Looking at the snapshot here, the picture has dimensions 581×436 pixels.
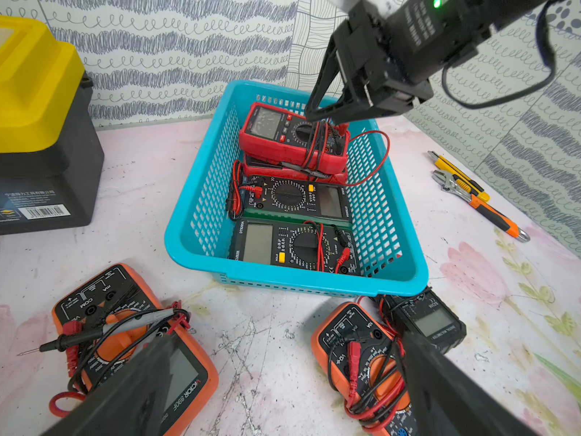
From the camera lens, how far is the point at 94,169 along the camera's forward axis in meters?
0.350

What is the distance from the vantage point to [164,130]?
472 mm

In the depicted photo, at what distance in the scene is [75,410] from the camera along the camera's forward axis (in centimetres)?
6.2

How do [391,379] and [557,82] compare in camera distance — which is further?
[557,82]

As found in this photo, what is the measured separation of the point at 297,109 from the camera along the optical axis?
457mm

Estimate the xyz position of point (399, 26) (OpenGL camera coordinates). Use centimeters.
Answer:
(8.4, 13.7, -18.4)

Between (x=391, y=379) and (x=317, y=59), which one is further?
(x=317, y=59)

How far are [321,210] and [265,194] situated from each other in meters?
0.090

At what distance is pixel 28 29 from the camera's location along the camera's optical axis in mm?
250

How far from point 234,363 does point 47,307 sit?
0.210 metres

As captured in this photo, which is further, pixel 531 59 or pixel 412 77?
pixel 531 59

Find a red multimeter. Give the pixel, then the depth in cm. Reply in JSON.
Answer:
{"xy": [284, 136], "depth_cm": 37.7}

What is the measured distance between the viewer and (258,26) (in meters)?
0.478

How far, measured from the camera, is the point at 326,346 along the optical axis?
10.21 inches

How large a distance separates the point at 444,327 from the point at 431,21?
0.916ft

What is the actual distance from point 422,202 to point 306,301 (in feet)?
1.055

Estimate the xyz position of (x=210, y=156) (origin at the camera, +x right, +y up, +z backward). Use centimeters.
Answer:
(-10.0, 7.2, -30.2)

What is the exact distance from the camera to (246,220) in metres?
0.342

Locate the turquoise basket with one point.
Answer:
(284, 286)
